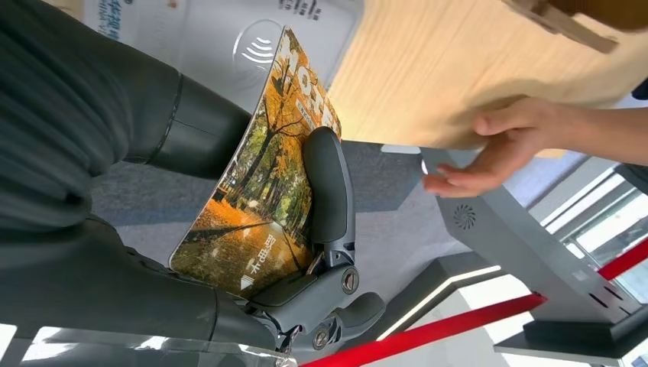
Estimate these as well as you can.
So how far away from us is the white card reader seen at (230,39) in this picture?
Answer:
15.5 centimetres
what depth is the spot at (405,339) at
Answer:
74.6 centimetres
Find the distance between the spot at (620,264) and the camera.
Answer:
101.2 centimetres
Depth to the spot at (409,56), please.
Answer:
22.7 centimetres
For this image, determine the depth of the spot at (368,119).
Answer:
25.7 centimetres
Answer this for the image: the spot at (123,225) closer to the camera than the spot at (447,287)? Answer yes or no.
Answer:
yes
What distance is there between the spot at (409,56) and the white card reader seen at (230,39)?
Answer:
12.7 centimetres
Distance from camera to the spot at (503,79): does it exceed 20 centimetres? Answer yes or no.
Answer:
yes
